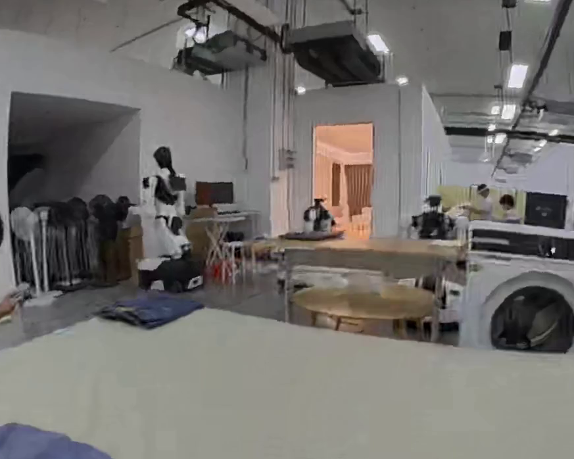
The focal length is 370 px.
Question: How far does the spot at pixel (162, 83) sit from the spot at pixel (375, 17)? (Unit: cm) A rough figure will do. Don't use digits.
Answer: five hundred centimetres

Question: Can you tell me whether the spot at pixel (375, 17) or the spot at pixel (113, 271) is closer to the camera?
Answer: the spot at pixel (113, 271)

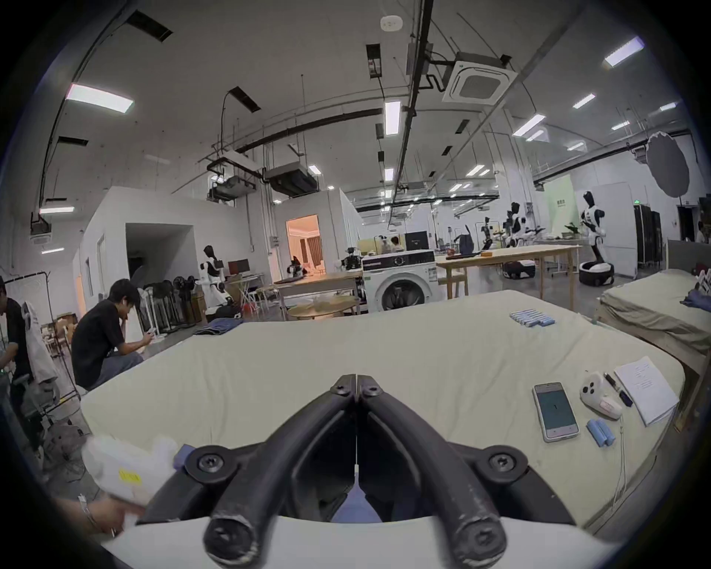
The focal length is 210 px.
Question: How far does the spot at pixel (244, 393) sit from the spot at pixel (471, 302)? (Unit: cm) A rough figure will do. Don't use digits.
Answer: one hundred eight centimetres

Question: Can you tell me whether the spot at pixel (190, 252) or the spot at pixel (316, 254) is closer to the camera?
Answer: the spot at pixel (190, 252)

